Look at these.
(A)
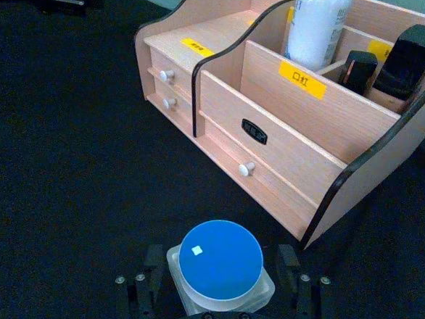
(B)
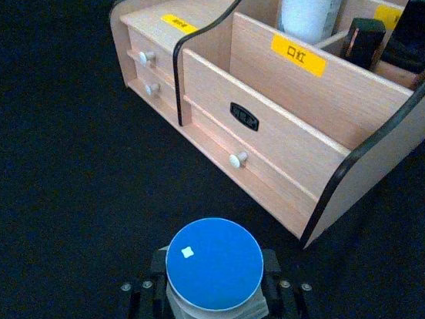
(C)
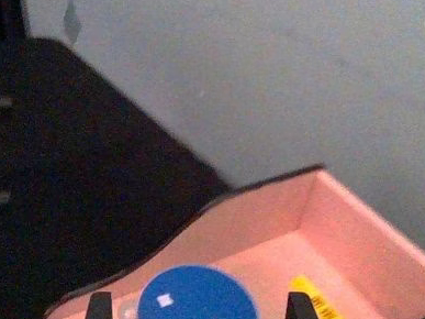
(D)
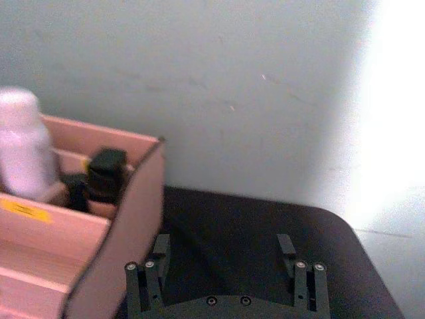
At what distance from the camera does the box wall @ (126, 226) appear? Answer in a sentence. The camera's distance to the box wall @ (126, 226) comes out to 248 mm.
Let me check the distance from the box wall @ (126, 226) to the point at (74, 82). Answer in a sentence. As the crow flies, the box wall @ (126, 226) to the point at (74, 82) is 264 mm.
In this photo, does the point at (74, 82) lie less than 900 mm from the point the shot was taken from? yep
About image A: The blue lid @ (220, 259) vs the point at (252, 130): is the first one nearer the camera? yep
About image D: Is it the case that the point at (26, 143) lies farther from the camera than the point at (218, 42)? nope
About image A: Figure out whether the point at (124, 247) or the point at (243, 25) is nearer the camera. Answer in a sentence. Between the point at (124, 247) and the point at (243, 25), the nearer to the camera turns out to be the point at (124, 247).
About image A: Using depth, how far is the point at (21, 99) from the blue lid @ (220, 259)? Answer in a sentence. The segment joining the point at (21, 99) and the blue lid @ (220, 259) has a length of 366 mm.
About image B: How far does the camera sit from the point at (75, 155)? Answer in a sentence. From where the picture was taken, the point at (75, 155) is about 295 mm away.
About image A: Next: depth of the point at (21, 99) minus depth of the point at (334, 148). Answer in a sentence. Relative to the point at (334, 148), the point at (21, 99) is further back by 126 mm.
